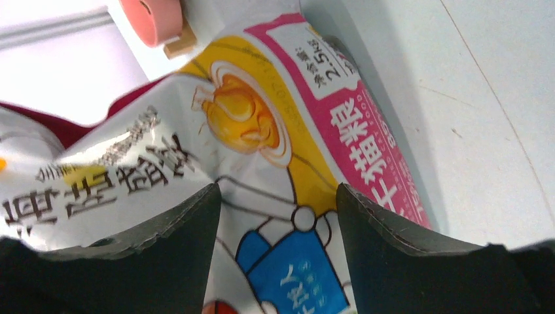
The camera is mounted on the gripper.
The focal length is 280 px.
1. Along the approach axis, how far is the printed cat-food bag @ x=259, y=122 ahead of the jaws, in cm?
Roughly 1.9 cm
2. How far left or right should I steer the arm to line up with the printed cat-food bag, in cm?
0.9 cm to the left
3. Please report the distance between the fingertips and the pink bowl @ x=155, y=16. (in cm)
Roughly 31.2 cm
